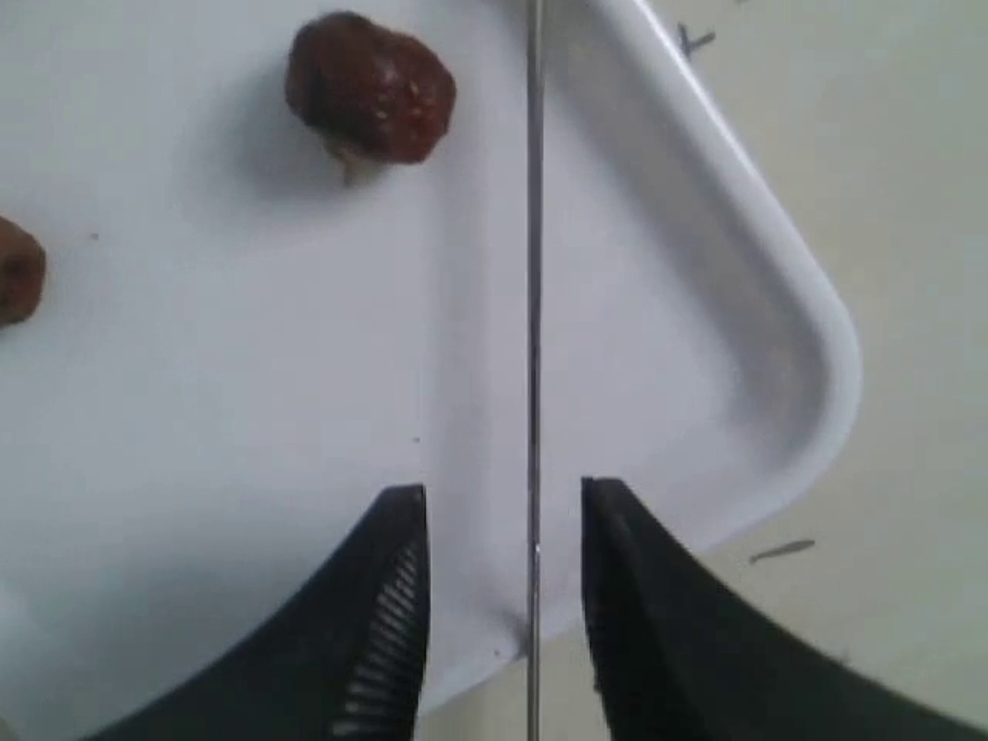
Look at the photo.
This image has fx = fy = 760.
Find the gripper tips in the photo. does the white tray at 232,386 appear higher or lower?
Higher
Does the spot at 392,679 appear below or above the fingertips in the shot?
Below
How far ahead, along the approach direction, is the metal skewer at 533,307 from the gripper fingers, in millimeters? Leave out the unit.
36
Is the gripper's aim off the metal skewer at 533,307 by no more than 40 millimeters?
Yes
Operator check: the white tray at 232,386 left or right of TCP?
left
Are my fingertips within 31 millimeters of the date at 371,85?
No
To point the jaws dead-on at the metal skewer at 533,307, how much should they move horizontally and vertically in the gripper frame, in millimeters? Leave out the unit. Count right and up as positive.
[6, 26]
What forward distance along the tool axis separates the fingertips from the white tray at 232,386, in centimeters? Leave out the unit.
3.6
